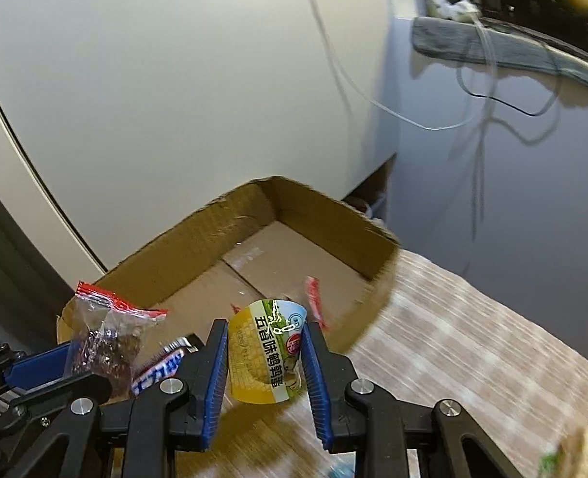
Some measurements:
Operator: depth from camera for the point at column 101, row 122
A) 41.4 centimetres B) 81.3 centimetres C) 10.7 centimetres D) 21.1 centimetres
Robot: D
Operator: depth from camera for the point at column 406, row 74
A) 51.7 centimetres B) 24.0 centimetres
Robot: A
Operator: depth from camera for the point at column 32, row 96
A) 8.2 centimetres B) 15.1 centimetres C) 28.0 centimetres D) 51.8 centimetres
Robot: B
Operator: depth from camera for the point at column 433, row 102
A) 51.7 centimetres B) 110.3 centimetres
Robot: A
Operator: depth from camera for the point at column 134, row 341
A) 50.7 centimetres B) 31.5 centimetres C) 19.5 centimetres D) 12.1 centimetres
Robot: D
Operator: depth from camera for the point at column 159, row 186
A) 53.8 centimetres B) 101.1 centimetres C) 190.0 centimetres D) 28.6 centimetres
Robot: D
